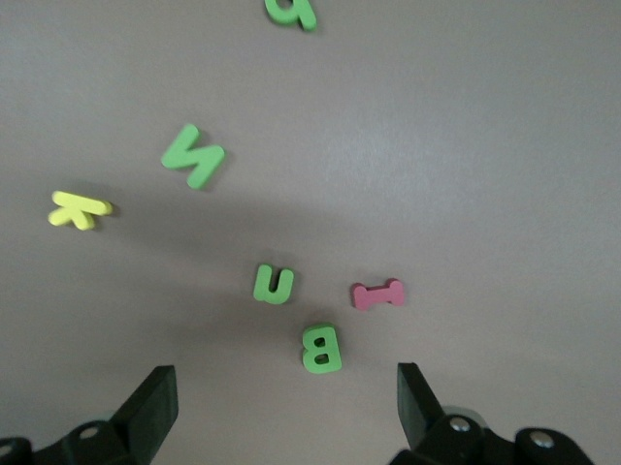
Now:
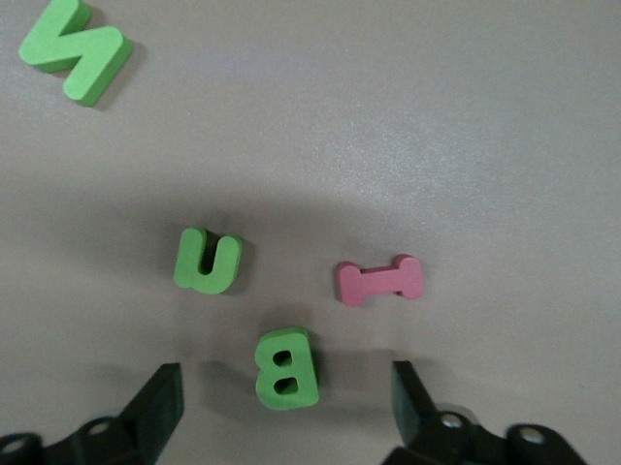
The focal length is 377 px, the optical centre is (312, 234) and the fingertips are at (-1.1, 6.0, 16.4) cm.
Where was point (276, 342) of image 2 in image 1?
[315, 332]
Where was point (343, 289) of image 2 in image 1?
[355, 300]
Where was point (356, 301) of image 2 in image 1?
[363, 307]
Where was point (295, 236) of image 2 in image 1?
[326, 268]
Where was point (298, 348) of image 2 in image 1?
[329, 336]
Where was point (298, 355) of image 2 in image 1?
[329, 340]
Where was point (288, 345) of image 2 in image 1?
[323, 334]
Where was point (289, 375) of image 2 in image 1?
[323, 352]
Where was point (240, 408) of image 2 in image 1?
[293, 372]
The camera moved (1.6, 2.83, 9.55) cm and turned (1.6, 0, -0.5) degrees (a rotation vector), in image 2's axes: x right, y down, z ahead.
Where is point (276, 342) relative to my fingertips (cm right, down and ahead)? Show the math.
In image 1: (315, 332)
Lens distortion: small
Corrected for the turn = (315, 332) rotated by (-1.6, 0, 0.5) degrees = (314, 343)
Parallax in x = 314 − 276 = 38 px
Pixels from centre = 314 − 312 = 2 px
Depth = (focal length × move right − pixels from centre × move ahead) / parallax = (377 × 1.6 − 2 × 9.55) / 38 = (603.2 − 19.1) / 38 = 584.1 / 38 = 15.4 cm
Right of the camera = (x − centre x) × depth / focal length = (276 − 312) × 15.4 / 377 = -1.5 cm
Down from the camera = (y − centre y) × depth / focal length = (342 − 234) × 15.4 / 377 = 4.4 cm
Offset = (right, down, depth) − fingertips = (-1.5, 4.4, 15.4) − (-1.1, 6.0, 16.4) = (-0.4, -1.6, -1.0) cm
Between the fingers? maybe
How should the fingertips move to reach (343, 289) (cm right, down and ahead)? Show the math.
In image 1: (355, 300)
Lens distortion: small
Corrected for the turn = (355, 300) rotated by (-1.6, 0, 0.5) degrees = (355, 311)
Parallax in y = 311 − 289 = 22 px
Pixels from centre = 311 − 234 = 77 px
Depth = (focal length × move down − pixels from centre × move ahead) / parallax = (377 × 2.83 − 77 × 9.55) / 22 = (1066.91 − 735.35) / 22 = 331.56 / 22 = 15.1 cm
Right of the camera = (x − centre x) × depth / focal length = (343 − 312) × 15.1 / 377 = 1.2 cm
Down from the camera = (y − centre y) × depth / focal length = (289 − 234) × 15.1 / 377 = 2.2 cm
Offset = (right, down, depth) − fingertips = (1.2, 2.2, 15.1) − (-1.1, 6.0, 16.4) = (2.3, -3.8, -1.3) cm
Between the fingers? no
